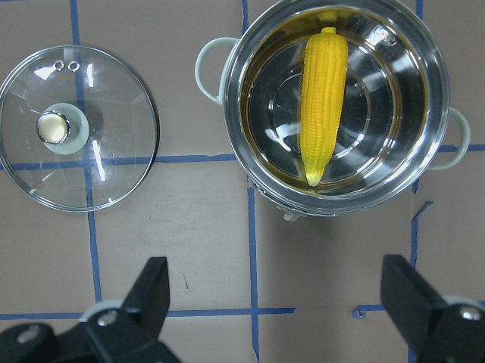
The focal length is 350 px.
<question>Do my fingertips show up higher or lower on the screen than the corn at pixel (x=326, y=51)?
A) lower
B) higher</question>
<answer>A</answer>
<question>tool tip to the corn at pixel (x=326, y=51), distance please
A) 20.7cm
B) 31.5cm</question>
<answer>B</answer>
